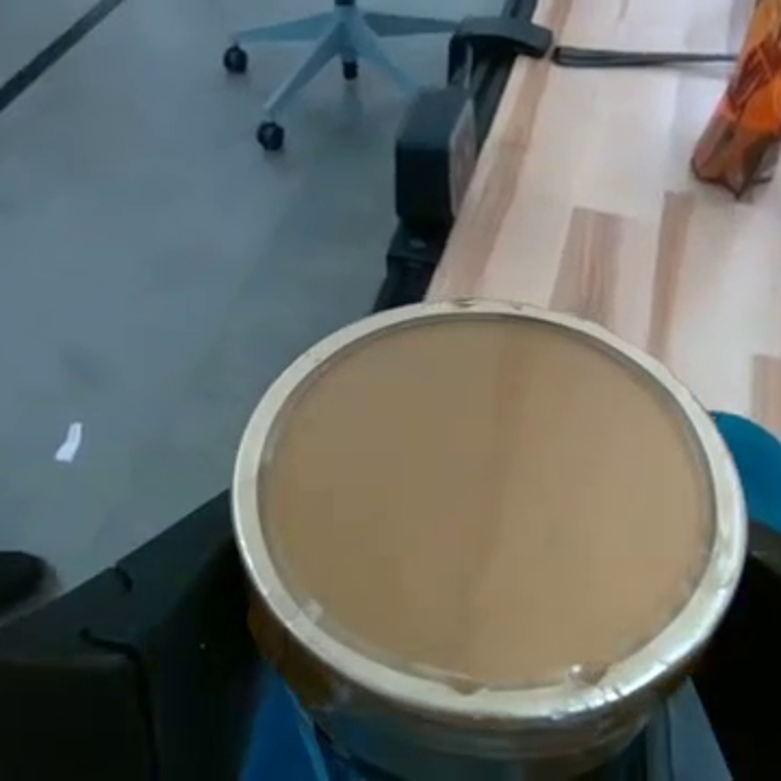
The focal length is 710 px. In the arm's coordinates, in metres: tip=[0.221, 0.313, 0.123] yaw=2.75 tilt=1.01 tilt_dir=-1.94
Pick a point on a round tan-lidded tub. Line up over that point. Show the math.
Round tan-lidded tub: pixel (484, 517)
Going straight down, the gripper lands at: (473, 513)
Gap right in the image: about -0.001 m
Gap up in the image: about -0.014 m
Image right, in the arm's axes = (cos(yaw), sin(yaw)) = (cos(2.75), sin(2.75)) = (-0.924, 0.382)
Image up, in the arm's axes = (-sin(yaw), cos(yaw)) = (-0.382, -0.924)
Move = gap right * image right + gap up * image up = -0.001 * (-0.924, 0.382) + (-0.014) * (-0.382, -0.924) = (0.006, 0.013) m
New position = tip + move = (0.221, 0.313) + (0.006, 0.013) = (0.227, 0.326) m
Length of the move = sqrt(0.006^2 + 0.013^2) = 0.014 m
Lined up before moving (within 0.02 m)? 0.014 < 0.02, so yes
